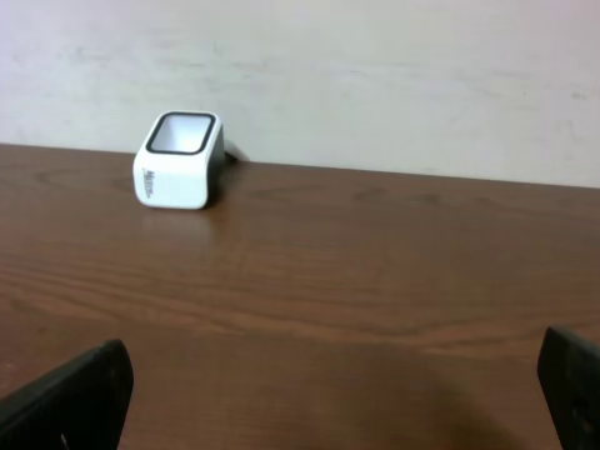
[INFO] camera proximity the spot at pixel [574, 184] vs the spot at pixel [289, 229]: spot at pixel [289, 229]
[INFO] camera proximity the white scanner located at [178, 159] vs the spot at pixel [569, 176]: white scanner located at [178, 159]
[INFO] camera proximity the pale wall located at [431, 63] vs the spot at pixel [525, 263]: spot at pixel [525, 263]
